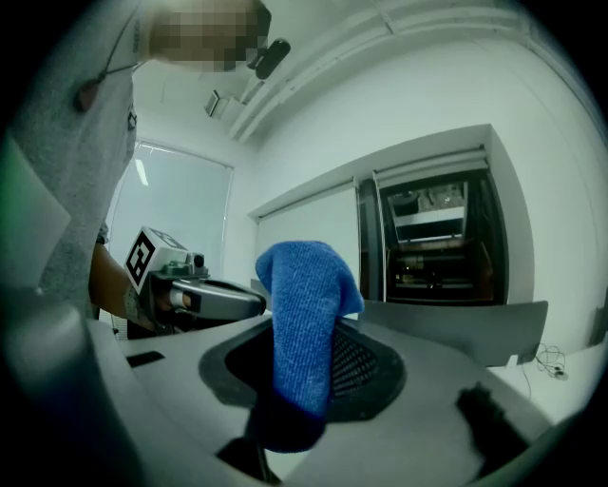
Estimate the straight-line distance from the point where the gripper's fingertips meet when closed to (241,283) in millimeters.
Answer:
1664

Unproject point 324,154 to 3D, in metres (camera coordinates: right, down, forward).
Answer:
(0.137, -0.651, 0.927)

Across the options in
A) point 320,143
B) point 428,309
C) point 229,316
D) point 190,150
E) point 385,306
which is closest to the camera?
point 229,316

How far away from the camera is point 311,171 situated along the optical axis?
99.2 centimetres

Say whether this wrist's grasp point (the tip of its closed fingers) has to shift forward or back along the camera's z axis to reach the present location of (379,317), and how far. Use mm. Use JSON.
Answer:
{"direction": "forward", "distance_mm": 429}

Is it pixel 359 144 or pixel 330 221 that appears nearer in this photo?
pixel 359 144

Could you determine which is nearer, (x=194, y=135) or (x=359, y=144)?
(x=359, y=144)

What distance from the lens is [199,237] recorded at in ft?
4.26

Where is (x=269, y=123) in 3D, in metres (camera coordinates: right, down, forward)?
(-0.522, -1.763, 1.673)

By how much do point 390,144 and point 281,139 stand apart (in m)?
1.26

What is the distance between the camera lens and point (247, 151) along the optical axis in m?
1.67

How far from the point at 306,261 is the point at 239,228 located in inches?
67.59

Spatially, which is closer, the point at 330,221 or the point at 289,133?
the point at 330,221

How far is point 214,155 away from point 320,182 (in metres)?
1.40

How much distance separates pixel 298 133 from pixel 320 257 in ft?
5.09

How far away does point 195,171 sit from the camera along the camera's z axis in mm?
1255

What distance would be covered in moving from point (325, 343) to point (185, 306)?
0.12 m

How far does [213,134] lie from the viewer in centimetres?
134.9

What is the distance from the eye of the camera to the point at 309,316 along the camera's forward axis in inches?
2.97

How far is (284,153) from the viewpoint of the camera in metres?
1.30

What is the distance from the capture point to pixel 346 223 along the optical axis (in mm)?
935

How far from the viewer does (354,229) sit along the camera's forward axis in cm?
88.8

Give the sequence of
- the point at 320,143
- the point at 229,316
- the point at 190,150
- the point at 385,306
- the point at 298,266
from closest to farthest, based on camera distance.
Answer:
the point at 298,266 → the point at 229,316 → the point at 385,306 → the point at 320,143 → the point at 190,150

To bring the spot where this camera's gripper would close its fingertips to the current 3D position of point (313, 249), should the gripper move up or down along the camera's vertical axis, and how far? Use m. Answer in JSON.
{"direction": "up", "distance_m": 0.050}

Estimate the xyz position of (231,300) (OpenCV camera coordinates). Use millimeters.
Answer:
(-68, 50, 118)

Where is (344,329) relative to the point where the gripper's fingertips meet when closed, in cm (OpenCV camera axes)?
(2.9, -0.5, -3.4)

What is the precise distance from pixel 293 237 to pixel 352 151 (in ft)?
2.70
